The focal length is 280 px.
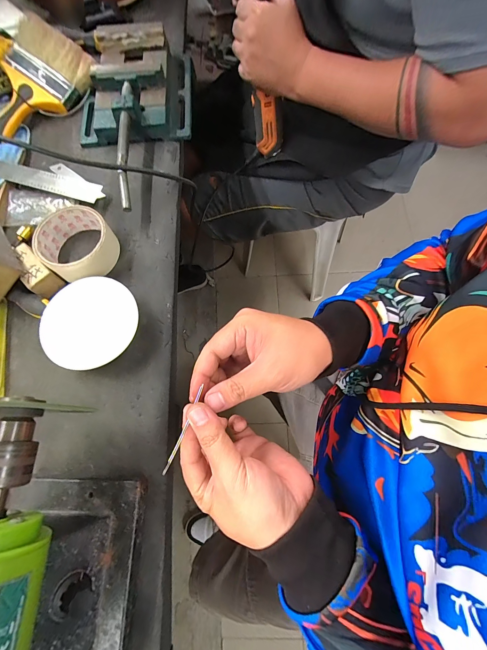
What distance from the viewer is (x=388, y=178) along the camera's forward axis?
2.010ft

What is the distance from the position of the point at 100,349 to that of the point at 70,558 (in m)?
0.177

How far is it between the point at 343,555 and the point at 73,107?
25.93 inches

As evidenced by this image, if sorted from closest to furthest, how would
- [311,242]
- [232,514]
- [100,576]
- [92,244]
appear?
[232,514], [100,576], [92,244], [311,242]

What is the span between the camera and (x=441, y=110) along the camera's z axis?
37.7 cm

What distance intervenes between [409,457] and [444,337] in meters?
0.101

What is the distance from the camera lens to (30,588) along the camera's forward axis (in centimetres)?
16.5

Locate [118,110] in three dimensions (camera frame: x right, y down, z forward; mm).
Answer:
(-167, -285, 388)

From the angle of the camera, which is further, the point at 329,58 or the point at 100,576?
the point at 329,58

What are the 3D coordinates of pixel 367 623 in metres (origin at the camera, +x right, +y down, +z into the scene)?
(0.085, 0.206, 0.182)

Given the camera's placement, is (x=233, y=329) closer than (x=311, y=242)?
Yes

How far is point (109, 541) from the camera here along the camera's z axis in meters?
0.227

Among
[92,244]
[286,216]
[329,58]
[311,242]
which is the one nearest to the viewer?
[92,244]

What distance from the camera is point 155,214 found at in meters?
0.384

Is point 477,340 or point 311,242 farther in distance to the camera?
point 311,242

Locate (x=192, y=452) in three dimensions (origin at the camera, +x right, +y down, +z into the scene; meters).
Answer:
(-0.040, 0.101, 0.214)

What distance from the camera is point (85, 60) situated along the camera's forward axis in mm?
438

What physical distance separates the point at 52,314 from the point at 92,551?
0.756ft

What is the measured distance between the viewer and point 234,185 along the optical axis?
2.157 ft

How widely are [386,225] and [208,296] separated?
0.796 meters

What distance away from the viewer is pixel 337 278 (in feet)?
3.898

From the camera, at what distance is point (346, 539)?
0.201m

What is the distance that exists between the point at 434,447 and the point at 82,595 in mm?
285
